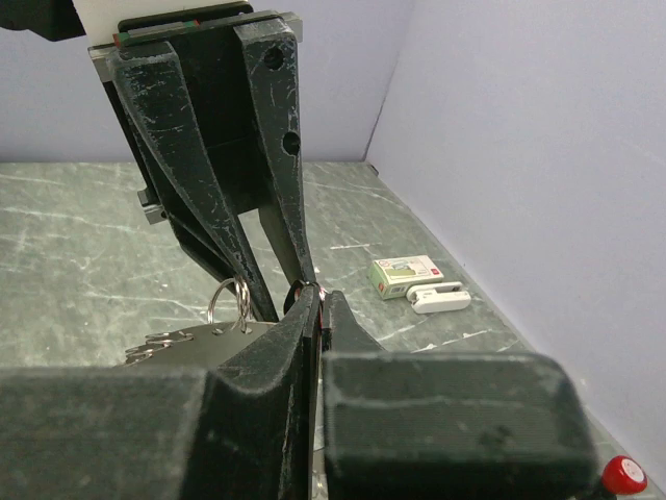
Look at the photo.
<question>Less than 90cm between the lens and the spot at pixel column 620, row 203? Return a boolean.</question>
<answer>true</answer>
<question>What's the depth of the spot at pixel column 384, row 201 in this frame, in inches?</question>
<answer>34.1in</answer>
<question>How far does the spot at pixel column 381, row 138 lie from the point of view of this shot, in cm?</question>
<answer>95.4cm</answer>
